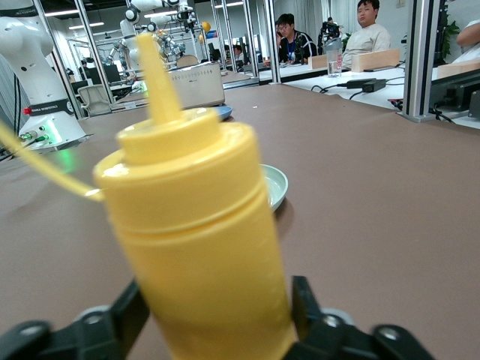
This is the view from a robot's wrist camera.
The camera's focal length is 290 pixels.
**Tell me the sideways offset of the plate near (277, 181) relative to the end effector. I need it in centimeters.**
Right by 6.5 cm.

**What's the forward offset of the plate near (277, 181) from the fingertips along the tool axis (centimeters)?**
Approx. 26.2 cm.

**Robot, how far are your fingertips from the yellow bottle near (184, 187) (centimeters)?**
Approx. 10.3 cm.

